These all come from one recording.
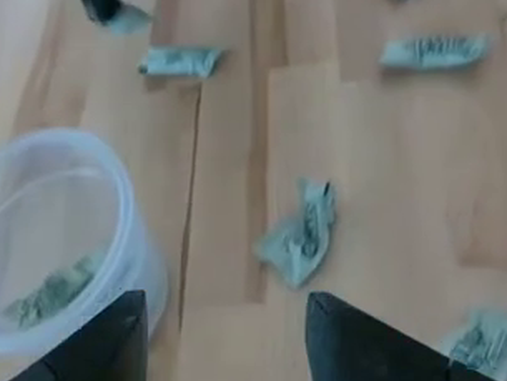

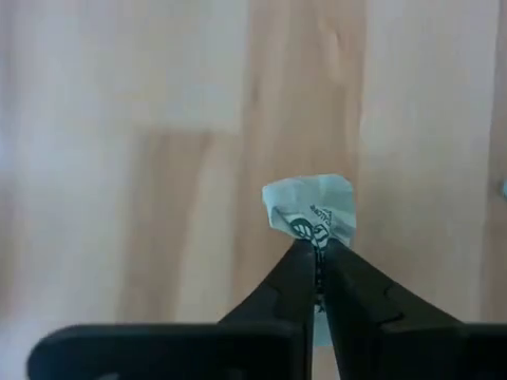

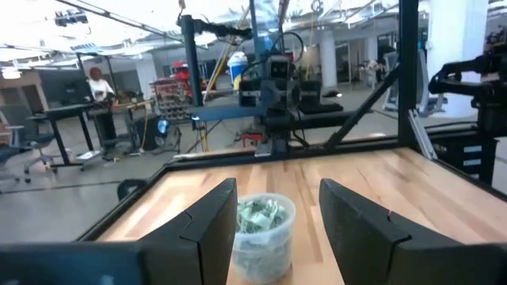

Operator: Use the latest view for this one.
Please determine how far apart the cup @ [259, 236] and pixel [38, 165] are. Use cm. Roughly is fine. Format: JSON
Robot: {"value_cm": 422}
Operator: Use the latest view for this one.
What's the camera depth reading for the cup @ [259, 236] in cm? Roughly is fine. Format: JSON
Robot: {"value_cm": 27}
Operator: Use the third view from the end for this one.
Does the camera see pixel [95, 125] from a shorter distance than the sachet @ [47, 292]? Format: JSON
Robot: {"value": false}
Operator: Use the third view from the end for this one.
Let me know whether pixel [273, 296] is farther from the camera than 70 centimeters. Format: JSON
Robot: {"value": false}
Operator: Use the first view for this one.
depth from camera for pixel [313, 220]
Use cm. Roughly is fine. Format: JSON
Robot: {"value_cm": 27}
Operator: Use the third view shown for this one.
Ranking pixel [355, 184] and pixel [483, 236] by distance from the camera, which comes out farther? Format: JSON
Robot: {"value": "pixel [355, 184]"}
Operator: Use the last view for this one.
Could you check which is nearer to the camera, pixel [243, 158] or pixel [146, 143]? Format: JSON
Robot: {"value": "pixel [243, 158]"}
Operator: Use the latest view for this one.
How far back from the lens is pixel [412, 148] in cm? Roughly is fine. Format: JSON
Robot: {"value_cm": 56}
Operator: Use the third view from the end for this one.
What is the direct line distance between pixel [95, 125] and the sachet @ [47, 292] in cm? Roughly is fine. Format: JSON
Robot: {"value_cm": 14}
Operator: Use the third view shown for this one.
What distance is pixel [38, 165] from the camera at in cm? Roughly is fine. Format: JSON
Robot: {"value_cm": 335}
